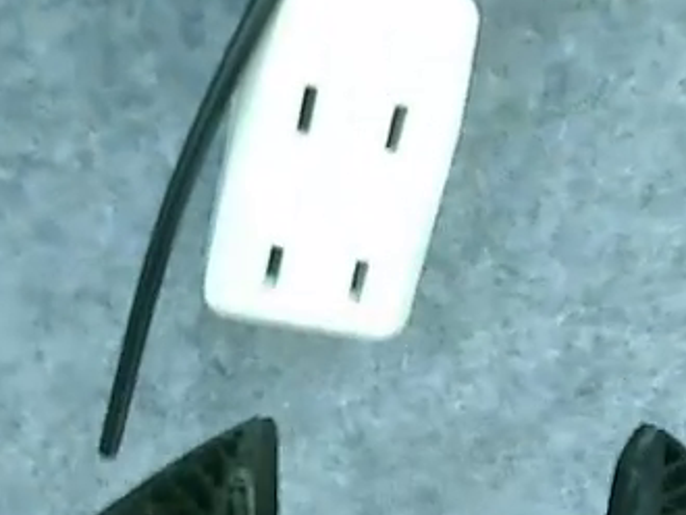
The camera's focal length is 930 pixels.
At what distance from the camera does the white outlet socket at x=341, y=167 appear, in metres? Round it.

Around 0.13 metres.

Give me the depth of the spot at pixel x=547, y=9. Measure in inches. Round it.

5 inches or so.

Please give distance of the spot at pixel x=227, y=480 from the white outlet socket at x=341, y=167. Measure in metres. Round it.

Roughly 0.04 metres.

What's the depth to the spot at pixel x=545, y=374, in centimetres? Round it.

It's about 17 centimetres away.

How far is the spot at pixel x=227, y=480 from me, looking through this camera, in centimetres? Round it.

I'd estimate 11 centimetres.

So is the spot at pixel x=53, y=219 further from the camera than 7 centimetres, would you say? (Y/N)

Y

